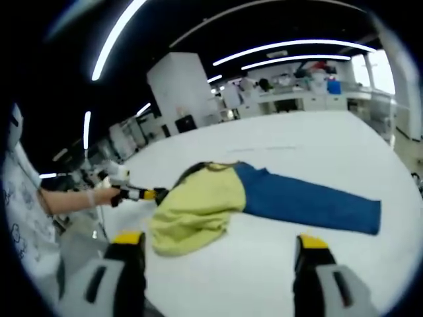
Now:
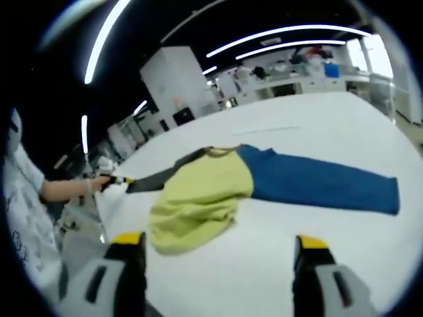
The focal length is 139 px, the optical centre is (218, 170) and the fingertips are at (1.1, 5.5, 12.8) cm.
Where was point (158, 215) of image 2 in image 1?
[159, 221]
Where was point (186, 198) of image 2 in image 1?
[185, 208]
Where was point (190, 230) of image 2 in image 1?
[188, 236]
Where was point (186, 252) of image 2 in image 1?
[183, 256]
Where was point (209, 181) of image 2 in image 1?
[206, 194]
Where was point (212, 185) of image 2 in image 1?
[209, 198]
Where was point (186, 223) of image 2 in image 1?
[184, 230]
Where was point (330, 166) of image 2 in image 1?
[318, 188]
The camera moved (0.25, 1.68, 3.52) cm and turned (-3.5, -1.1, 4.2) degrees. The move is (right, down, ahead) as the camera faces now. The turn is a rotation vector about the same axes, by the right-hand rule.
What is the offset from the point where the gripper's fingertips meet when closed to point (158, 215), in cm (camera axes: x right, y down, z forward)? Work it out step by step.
In image 1: (159, 221)
Lens distortion: too large to triangulate
Estimated depth ≈ 25.7 cm
Right of the camera ≈ -12.5 cm
Down from the camera ≈ 9.4 cm
From the fingertips = (right, down, depth) - fingertips = (-12.5, 9.4, 25.7) - (1.1, 5.5, 12.8) = (-13.6, 3.9, 12.9) cm
Between the fingers? no
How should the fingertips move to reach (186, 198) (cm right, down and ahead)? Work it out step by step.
In image 1: (185, 208)
Lens distortion: small
With the camera's turn undone = (185, 208) rotated by (3.5, 1.1, -4.2) degrees = (191, 201)
Shift in x = 191 - 186 = 5 px, too small to triangulate
Estimated depth ≈ 26.2 cm
Right of the camera ≈ -6.2 cm
Down from the camera ≈ 5.5 cm
From the fingertips = (right, down, depth) - fingertips = (-6.2, 5.5, 26.2) - (1.1, 5.5, 12.8) = (-7.3, 0.0, 13.4) cm
Between the fingers? no
